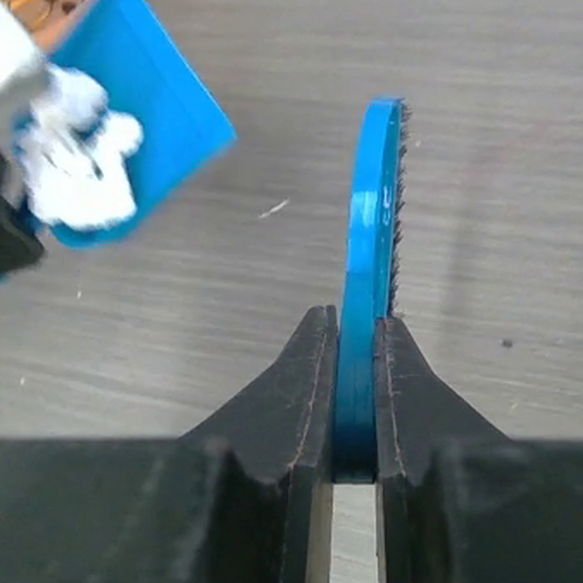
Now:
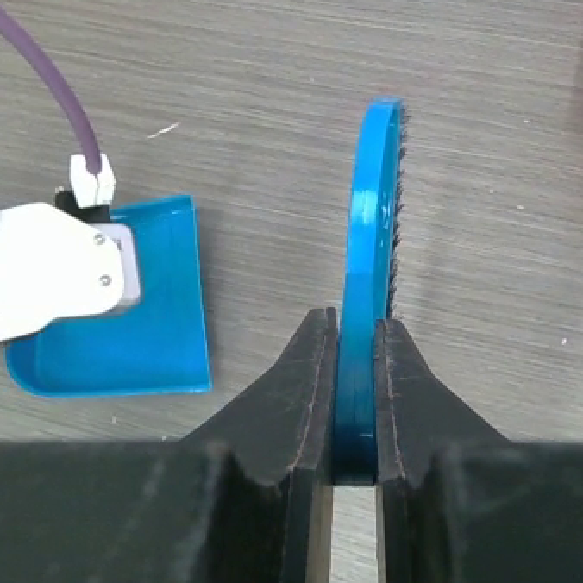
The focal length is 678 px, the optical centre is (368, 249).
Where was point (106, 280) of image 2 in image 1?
hidden
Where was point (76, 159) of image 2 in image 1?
moved
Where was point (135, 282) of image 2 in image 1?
hidden
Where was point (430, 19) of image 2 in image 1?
[533, 68]
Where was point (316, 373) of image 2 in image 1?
on the gripper
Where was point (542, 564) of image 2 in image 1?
on the gripper
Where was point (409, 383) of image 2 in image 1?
on the gripper
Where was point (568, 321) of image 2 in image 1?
out of view
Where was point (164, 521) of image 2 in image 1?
on the gripper
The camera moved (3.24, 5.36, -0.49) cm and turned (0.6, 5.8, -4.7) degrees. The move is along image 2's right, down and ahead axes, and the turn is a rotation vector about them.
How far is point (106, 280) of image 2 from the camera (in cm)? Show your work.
In image 1: hidden, so can't triangulate
Estimated depth ≈ 30.4 cm
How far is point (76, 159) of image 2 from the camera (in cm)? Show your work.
In image 1: it moved, so can't triangulate
Estimated depth ≈ 30.4 cm
